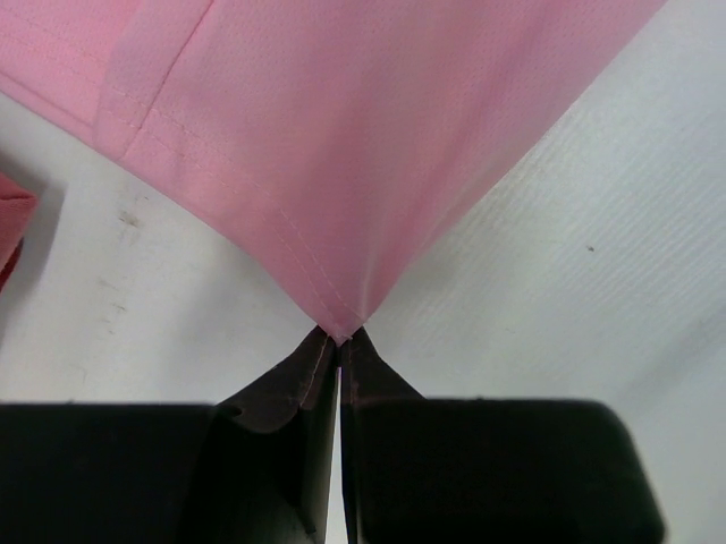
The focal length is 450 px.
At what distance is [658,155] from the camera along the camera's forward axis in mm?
128

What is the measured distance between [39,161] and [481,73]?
0.138 metres

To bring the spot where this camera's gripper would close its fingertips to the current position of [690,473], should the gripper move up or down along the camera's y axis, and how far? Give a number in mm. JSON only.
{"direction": "down", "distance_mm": 67}

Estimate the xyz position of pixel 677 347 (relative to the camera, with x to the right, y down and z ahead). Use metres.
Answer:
(0.116, 0.025, 0.159)

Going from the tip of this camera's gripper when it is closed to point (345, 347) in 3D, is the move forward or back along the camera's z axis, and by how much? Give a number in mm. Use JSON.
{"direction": "back", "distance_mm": 35}

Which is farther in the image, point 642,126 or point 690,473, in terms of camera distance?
point 690,473

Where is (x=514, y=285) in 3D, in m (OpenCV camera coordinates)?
(0.053, 0.002, 0.152)

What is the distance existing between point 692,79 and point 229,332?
0.542ft

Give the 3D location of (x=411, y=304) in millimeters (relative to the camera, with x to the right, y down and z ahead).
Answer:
(19, 9, 158)

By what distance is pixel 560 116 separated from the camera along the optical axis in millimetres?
124

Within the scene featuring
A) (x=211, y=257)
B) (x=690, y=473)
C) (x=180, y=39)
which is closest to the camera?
(x=180, y=39)

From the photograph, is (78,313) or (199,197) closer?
(199,197)

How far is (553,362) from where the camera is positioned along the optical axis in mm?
166

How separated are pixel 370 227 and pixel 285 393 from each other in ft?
0.231

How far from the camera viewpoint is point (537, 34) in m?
0.112

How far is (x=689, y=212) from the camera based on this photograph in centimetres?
13.6

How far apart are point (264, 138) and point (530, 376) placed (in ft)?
0.423

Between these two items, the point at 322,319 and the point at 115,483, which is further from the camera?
the point at 322,319

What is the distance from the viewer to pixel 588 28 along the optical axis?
0.362 feet

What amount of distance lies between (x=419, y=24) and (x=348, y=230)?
0.061m

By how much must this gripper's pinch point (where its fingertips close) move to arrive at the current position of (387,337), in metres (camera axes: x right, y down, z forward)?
(0.016, 0.005, 0.016)

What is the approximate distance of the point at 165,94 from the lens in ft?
0.425

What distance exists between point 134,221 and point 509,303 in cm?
13.2

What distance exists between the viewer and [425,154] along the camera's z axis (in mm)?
130

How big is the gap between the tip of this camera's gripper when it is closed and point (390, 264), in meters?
0.027

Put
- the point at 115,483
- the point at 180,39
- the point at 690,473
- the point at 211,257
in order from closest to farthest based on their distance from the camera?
the point at 115,483
the point at 180,39
the point at 211,257
the point at 690,473

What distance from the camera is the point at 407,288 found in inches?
6.08
